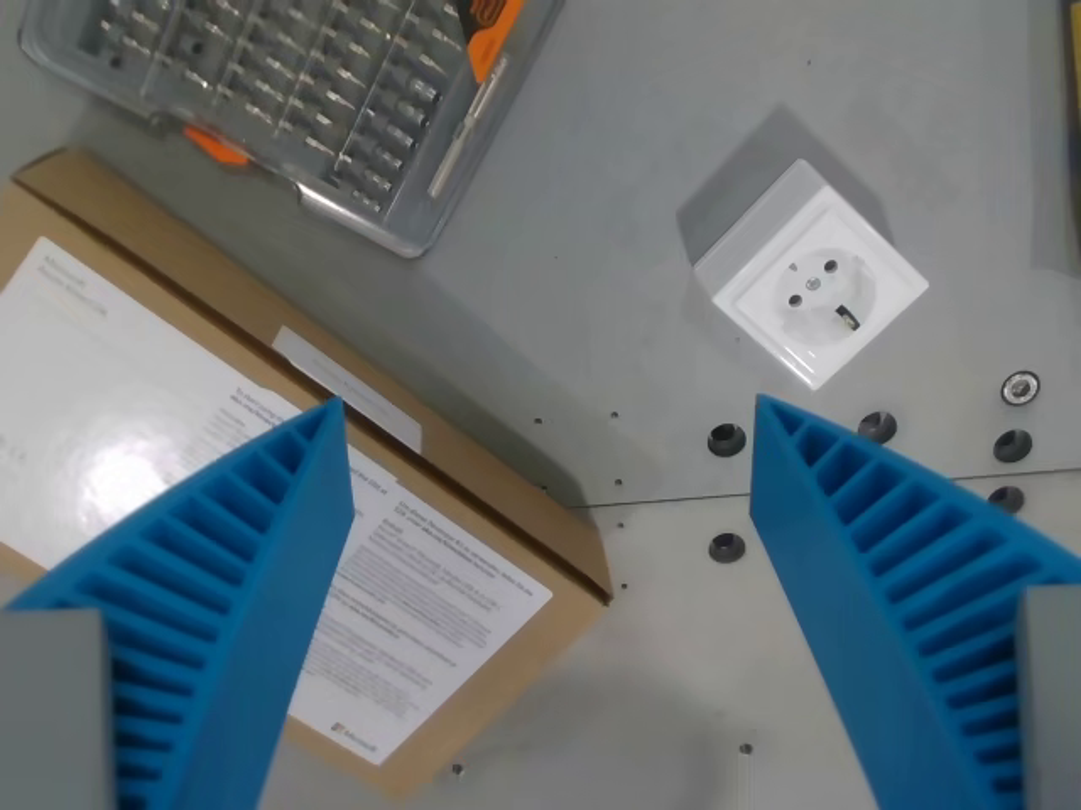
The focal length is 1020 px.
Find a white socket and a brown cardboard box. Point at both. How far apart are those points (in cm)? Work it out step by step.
White socket: at (808, 279), depth ≈ 41.4 cm
Brown cardboard box: at (65, 198), depth ≈ 38.1 cm
Gap across the image ≈ 28.5 cm
Depth gap = 41.4 - 38.1 = 3.3 cm
Total distance = sqrt(gap across the image^2 + depth gap^2) = sqrt(28.5^2 + 3.3^2) = 28.7 cm
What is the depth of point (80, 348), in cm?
39.7
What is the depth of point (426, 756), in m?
0.496
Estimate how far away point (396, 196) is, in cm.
41.6
